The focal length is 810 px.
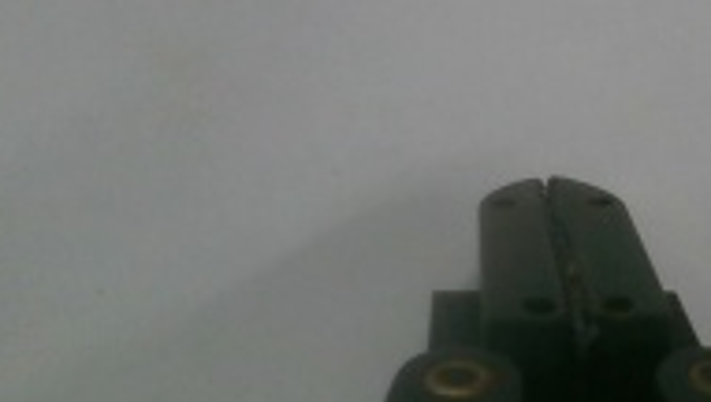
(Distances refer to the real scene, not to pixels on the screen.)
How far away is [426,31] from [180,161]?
4.3cm

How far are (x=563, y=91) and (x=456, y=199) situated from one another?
0.086ft

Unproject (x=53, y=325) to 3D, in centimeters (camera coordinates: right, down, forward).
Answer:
(-3.8, 1.6, 11.0)

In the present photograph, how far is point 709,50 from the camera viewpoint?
0.13 meters

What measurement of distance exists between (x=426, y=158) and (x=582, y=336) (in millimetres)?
53

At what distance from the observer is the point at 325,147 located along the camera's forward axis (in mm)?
121

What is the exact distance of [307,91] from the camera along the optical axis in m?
0.12

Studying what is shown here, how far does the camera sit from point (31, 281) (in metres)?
0.11

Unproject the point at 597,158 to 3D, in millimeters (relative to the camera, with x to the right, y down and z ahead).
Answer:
(38, -7, 122)

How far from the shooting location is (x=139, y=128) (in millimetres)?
121

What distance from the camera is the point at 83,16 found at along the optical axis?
0.13m

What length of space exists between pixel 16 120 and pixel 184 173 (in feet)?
0.08

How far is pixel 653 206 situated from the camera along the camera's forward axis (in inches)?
4.67

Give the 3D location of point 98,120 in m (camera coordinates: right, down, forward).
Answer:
(-0.036, -0.011, 0.121)

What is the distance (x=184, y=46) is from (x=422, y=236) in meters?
0.05

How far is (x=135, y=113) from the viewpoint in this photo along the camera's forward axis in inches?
4.80

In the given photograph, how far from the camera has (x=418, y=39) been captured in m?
0.13

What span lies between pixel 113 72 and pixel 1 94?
0.01 metres
